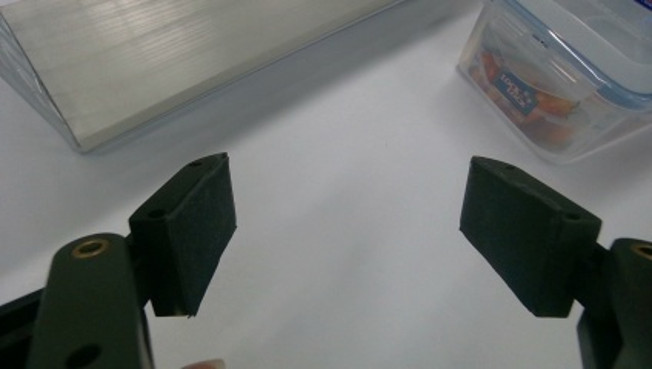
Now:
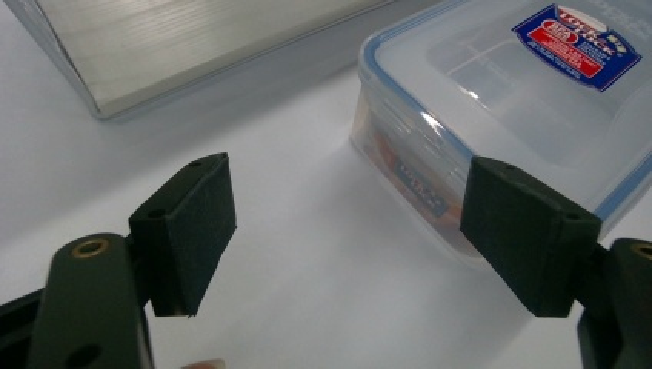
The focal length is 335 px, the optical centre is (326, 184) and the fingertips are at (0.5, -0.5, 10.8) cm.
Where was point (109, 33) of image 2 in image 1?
[88, 67]
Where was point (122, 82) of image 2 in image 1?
[102, 114]
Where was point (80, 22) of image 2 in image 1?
[59, 58]
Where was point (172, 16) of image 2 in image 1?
[152, 45]
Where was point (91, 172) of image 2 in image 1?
[75, 206]
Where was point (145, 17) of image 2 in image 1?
[123, 49]
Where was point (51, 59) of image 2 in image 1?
[25, 98]
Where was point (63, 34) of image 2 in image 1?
[43, 71]
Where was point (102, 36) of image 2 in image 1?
[80, 70]
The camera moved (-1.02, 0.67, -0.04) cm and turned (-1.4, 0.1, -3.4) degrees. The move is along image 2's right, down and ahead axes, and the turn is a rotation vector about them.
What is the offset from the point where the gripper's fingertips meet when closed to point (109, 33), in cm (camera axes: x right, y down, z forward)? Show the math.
In image 1: (88, 67)
Lens distortion: small
With the camera's turn undone = (88, 67) rotated by (1.4, -0.1, 3.4) degrees = (93, 43)
Disparity in x = 93 - 109 = -16 px
Pixels from centre = 93 - 326 = -233 px
Depth = (focal length × move right - pixels from centre × move ahead) / disparity = (335 × (-1.02) - (-233) × (-0.04)) / (-16) = (-341.7 - 9.32) / (-16) = -351.02 / (-16) = 21.9 cm
Right of the camera ≈ -14.3 cm
Down from the camera ≈ -10.1 cm
Offset = (right, down, depth) - fingertips = (-14.3, -10.1, 21.9) - (0.5, -0.5, 10.8) = (-14.8, -9.6, 11.1) cm
Between the fingers? no
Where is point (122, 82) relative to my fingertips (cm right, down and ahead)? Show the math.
In image 1: (102, 114)
Lens distortion: small
With the camera's turn undone = (102, 114) rotated by (1.4, -0.1, 3.4) degrees = (105, 92)
Disparity in x = 105 - 122 = -17 px
Pixels from centre = 105 - 326 = -221 px
Depth = (focal length × move right - pixels from centre × move ahead) / disparity = (335 × (-1.02) - (-221) × (-0.04)) / (-17) = (-341.7 - 8.84) / (-17) = -350.54 / (-17) = 20.6 cm
Right of the camera ≈ -12.7 cm
Down from the camera ≈ -6.4 cm
Offset = (right, down, depth) - fingertips = (-12.7, -6.4, 20.6) - (0.5, -0.5, 10.8) = (-13.2, -5.9, 9.8) cm
Between the fingers? no
